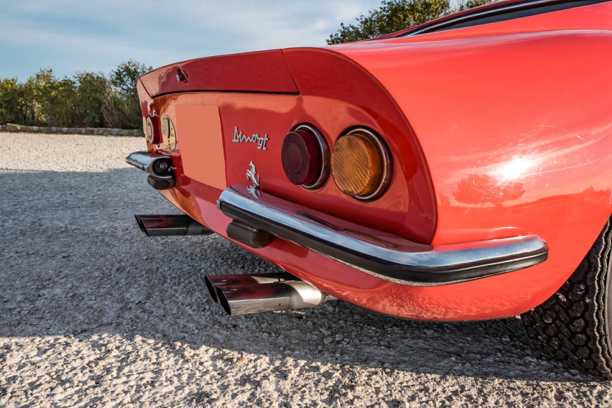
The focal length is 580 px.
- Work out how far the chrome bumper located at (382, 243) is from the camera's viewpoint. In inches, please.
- 31.6 in
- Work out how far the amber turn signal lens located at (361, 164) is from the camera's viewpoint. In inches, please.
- 32.7 in
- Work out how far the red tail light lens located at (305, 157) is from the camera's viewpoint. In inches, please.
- 35.4 in
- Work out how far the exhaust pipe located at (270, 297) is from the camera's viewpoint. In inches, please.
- 39.0 in
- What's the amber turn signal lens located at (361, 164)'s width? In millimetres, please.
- 100 mm
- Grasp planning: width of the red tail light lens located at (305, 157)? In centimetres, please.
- 10.0 cm
